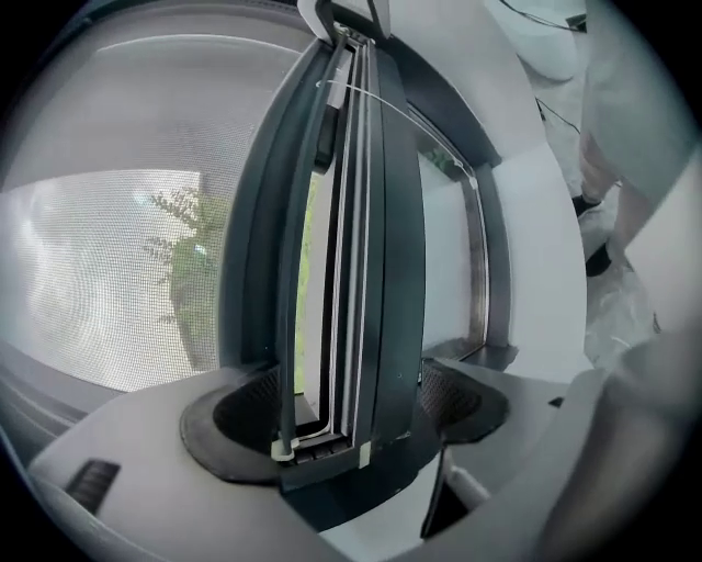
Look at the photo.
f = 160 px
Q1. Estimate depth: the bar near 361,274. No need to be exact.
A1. 12 cm

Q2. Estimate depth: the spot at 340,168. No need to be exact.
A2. 14 cm

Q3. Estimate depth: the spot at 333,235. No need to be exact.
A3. 14 cm

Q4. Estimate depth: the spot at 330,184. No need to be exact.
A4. 15 cm

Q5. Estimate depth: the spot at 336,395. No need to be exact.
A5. 12 cm

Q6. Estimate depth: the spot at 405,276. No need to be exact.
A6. 15 cm

